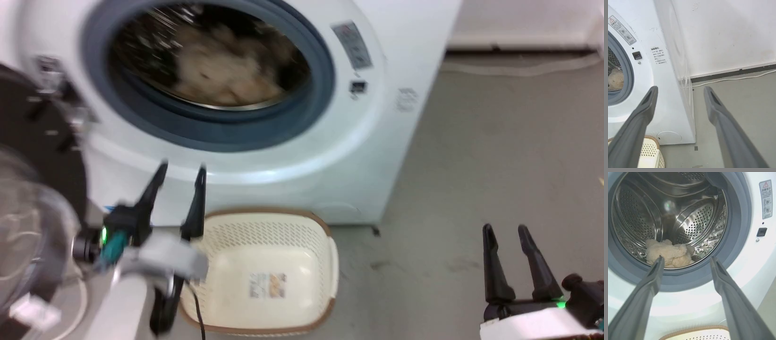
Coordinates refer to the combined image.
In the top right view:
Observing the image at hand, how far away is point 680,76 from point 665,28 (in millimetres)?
157

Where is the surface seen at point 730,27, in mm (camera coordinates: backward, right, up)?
(-753, 243, 365)

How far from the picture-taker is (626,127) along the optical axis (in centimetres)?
6.5

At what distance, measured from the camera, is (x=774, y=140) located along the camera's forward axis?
53.0cm

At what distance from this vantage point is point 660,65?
0.307 metres

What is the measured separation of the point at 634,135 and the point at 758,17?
0.916 meters

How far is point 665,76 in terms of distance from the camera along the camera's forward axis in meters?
0.327

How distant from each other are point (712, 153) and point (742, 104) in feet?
1.127

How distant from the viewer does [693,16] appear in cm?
71.0

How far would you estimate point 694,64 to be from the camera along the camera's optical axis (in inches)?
35.19

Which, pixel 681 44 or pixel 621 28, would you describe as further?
pixel 681 44

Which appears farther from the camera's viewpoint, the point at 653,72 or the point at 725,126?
the point at 653,72

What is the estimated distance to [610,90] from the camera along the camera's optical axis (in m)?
0.481

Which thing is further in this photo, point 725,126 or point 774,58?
point 774,58

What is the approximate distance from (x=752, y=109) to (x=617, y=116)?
69.4 centimetres

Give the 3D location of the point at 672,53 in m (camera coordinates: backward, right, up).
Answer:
(-0.326, -0.056, 0.089)

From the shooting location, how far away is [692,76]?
95.5 cm
